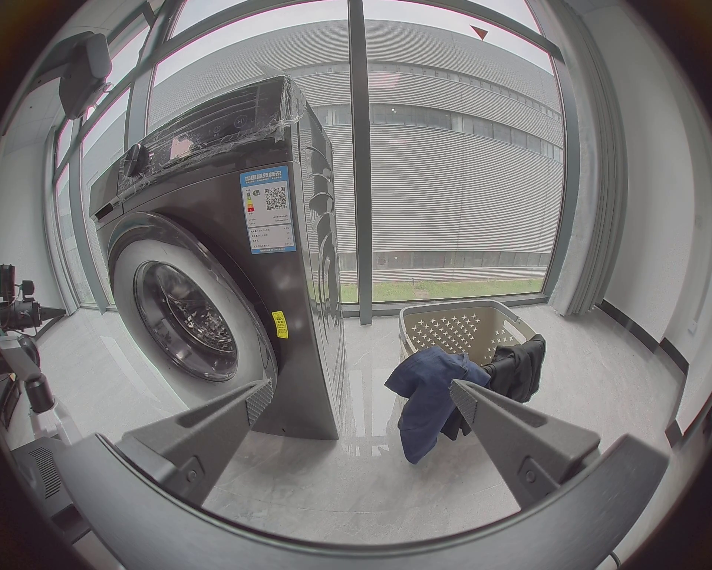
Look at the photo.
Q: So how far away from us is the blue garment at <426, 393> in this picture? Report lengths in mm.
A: 343 millimeters.
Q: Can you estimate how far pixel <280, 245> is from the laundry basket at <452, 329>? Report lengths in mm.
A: 611 millimeters.
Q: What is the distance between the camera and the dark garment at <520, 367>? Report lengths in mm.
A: 354 millimeters.
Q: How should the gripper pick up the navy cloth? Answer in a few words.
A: Pinch a loose fold and lift gently.
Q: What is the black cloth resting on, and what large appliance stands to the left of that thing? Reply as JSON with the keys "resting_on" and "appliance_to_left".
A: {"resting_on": "basket", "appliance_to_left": "washing machine"}
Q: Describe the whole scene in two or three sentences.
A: A dark front-loading washing machine stands on a shiny pale floor in front of tall windows, with a light-coloured basket holding navy and black clothes to its right. Two gripper fingers reach in from the bottom of the view. Outside the windows there is a large grey building and a strip of grass.
